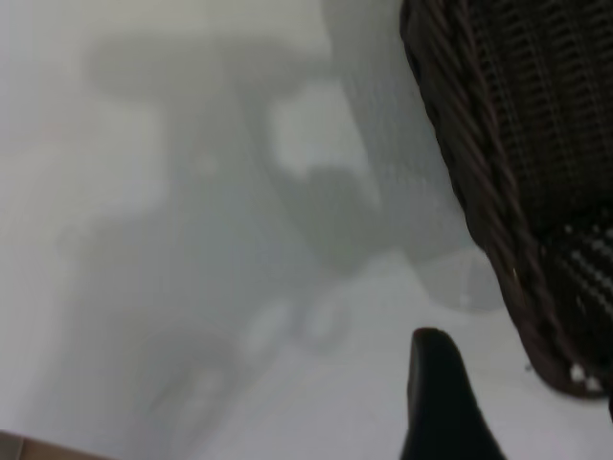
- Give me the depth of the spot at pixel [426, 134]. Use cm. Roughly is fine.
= 30
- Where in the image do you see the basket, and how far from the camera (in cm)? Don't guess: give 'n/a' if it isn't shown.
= [469, 125], 20 cm
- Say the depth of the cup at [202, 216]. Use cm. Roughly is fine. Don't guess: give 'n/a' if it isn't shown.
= n/a
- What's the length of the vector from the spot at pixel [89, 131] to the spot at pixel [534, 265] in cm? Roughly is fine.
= 20
